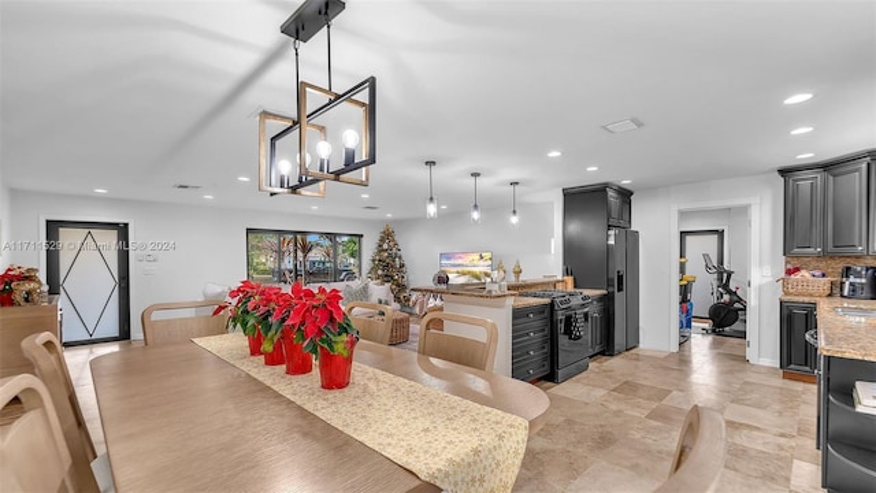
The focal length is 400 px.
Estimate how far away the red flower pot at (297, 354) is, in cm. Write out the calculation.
Opposite edges: (292, 334), (292, 375)
Physical span ≈ 15.2 cm
Span in the image = 375 − 334 = 41 px
Distance from the camera = focal length × physical span ÷ span in the image = 400 × 15.2 ÷ 41 = 148.3 cm
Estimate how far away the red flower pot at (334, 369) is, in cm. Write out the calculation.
Opposite edges: (354, 343), (322, 388)
Physical span ≈ 18.1 cm
Span in the image = √((354 − 322)² + (388 − 343)²) = 55 px
Distance from the camera = focal length × physical span ÷ span in the image = 400 × 18.1 ÷ 55 = 131.6 cm
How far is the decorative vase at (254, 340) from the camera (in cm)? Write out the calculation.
Opposite edges: (255, 329), (258, 356)
Physical span ≈ 11.9 cm
Span in the image = √((258 − 255)² + (356 − 329)²) = 27 px
Distance from the camera = focal length × physical span ÷ span in the image = 400 × 11.9 ÷ 27 = 176.3 cm
